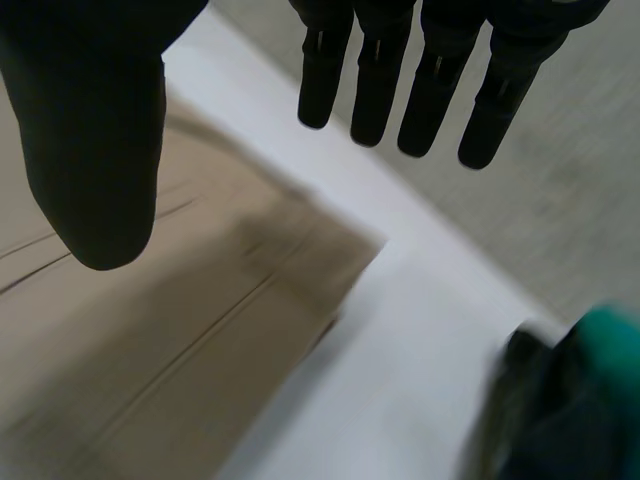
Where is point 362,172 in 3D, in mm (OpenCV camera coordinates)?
(70, -98, 602)

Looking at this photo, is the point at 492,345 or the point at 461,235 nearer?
the point at 492,345

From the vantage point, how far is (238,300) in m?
0.265

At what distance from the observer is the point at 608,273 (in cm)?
51.2

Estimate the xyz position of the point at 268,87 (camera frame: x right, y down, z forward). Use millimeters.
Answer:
(-76, -236, 621)

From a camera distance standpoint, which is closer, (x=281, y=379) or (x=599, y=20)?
(x=281, y=379)

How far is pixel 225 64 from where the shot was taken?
578 mm

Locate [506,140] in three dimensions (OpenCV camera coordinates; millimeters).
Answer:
(257, -130, 530)

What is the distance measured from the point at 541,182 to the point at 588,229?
0.085 metres

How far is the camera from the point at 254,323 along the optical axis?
0.259m

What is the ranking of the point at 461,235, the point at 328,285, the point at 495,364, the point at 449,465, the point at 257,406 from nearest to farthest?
1. the point at 257,406
2. the point at 449,465
3. the point at 328,285
4. the point at 495,364
5. the point at 461,235

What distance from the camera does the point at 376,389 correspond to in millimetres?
284

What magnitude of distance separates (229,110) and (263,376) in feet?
1.113

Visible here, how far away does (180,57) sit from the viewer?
0.498 meters

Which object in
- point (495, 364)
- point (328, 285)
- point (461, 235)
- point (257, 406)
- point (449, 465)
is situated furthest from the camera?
point (461, 235)

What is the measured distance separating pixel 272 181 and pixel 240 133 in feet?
0.256

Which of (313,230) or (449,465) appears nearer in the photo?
(449,465)

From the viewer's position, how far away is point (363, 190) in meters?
0.554

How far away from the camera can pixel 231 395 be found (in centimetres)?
21.5

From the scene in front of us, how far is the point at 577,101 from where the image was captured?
484 mm

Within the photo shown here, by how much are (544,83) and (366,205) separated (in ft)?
0.892

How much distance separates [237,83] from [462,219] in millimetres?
379

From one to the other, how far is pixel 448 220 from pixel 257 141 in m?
0.311
